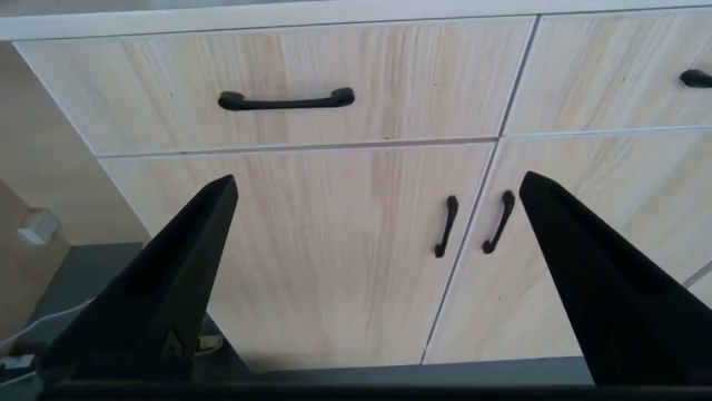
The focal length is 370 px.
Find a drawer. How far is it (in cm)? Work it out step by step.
Pixel: (367, 82)
Edges: (55, 99), (513, 76)
Span in pixels = √((513 − 55)² + (99 − 76)²) = 459 px
Actual span ≈ 46.4 cm
Depth = focal length × actual span / span in pixels = 370 × 46.4 / 459 = 37.4 cm
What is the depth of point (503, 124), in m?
0.435
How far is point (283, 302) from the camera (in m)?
0.705
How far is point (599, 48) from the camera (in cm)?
36.7
